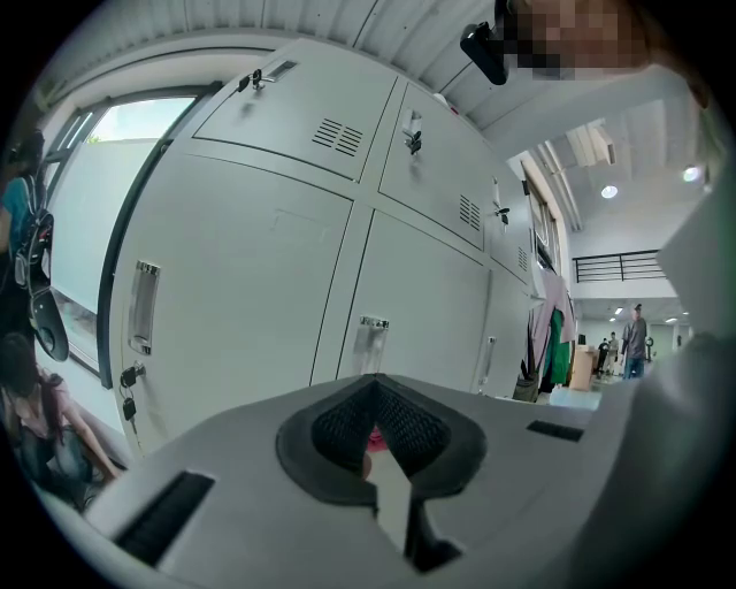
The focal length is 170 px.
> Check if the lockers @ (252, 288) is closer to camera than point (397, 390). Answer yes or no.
no
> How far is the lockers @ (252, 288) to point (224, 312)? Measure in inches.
Approximately 1.6 inches.
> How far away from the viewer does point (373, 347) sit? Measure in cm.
Close to 22.4 centimeters.
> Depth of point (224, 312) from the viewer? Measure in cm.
That's 15.4 centimeters.
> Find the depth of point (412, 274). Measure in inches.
Looks like 9.9 inches.
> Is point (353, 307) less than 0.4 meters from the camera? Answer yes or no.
yes
